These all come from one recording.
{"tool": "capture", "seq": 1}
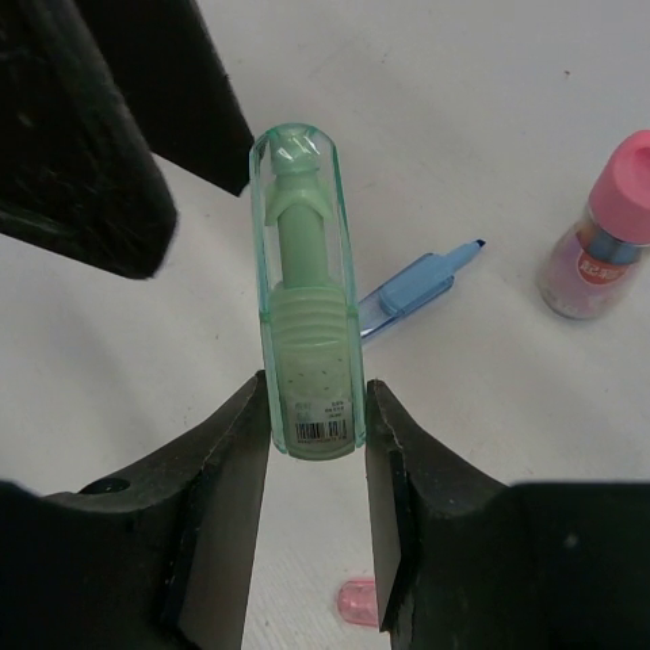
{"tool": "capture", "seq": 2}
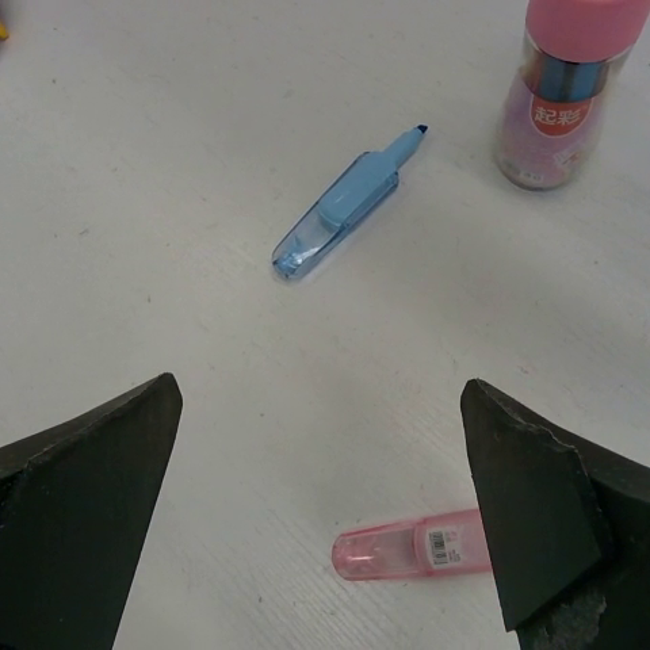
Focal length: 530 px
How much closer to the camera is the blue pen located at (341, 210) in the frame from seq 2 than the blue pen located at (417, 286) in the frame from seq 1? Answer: 48 mm
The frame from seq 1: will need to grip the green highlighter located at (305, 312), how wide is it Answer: ~25 mm
